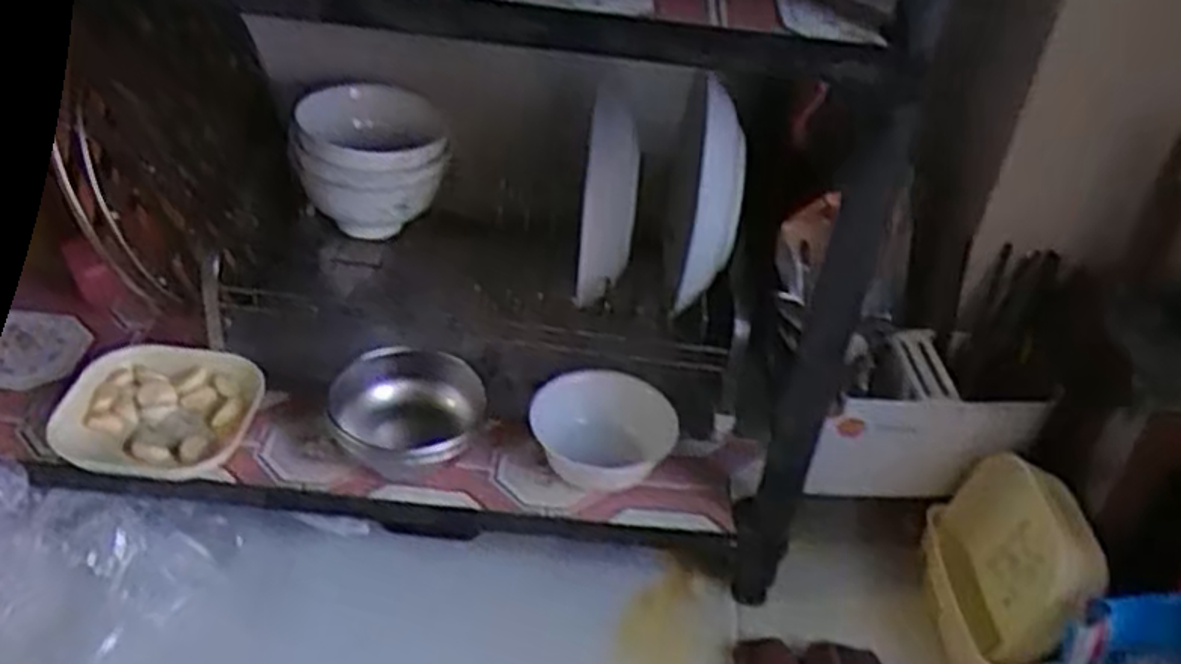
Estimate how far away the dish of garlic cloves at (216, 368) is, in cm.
78.9
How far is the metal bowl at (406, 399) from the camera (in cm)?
79.6
